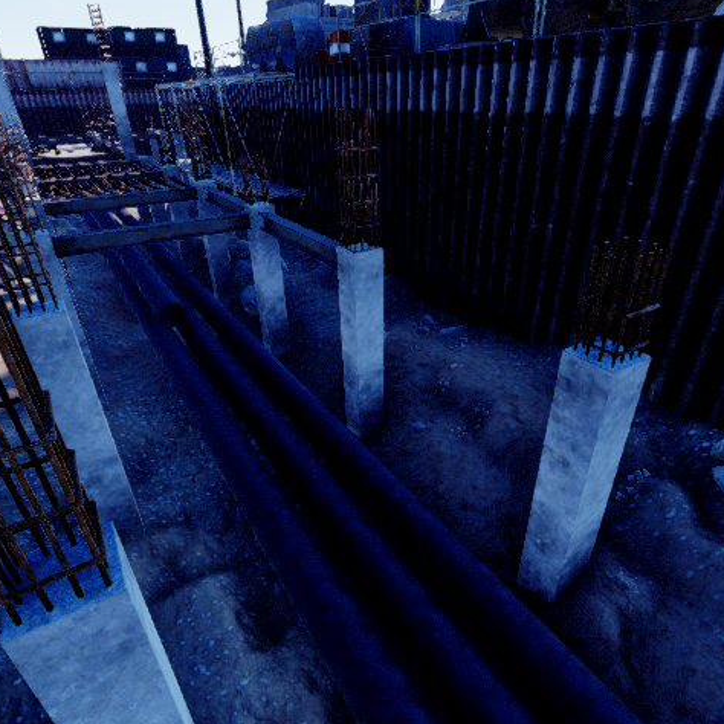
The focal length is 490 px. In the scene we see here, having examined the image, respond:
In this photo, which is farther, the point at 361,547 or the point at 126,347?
the point at 126,347

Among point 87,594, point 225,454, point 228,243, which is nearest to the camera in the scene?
point 87,594

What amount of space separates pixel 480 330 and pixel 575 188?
414 cm

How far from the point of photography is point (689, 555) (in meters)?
6.23

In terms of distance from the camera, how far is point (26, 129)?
146 feet

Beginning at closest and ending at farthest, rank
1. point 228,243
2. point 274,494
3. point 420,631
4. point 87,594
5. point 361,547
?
point 87,594 → point 420,631 → point 361,547 → point 274,494 → point 228,243

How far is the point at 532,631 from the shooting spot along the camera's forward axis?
17.3 ft

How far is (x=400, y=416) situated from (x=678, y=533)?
537 cm

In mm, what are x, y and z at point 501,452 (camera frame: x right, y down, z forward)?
(2516, 1651, 8678)

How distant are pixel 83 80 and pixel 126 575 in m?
57.4

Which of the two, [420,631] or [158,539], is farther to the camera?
[158,539]

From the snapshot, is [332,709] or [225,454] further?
[225,454]

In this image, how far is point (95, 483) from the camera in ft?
25.2

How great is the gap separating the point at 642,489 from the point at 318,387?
769cm

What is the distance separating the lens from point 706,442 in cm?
757

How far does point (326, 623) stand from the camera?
18.1 feet

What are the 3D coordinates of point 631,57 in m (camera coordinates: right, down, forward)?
(4.35, -4.89, 8.02)

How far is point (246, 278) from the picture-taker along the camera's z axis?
17.2 metres

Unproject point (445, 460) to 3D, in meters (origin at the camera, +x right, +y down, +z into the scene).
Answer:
(1.56, 1.86, 9.02)

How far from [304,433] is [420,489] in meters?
2.41

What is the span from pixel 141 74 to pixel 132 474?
51652mm

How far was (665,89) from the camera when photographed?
307 inches

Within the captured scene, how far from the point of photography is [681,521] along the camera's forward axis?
6.54 meters
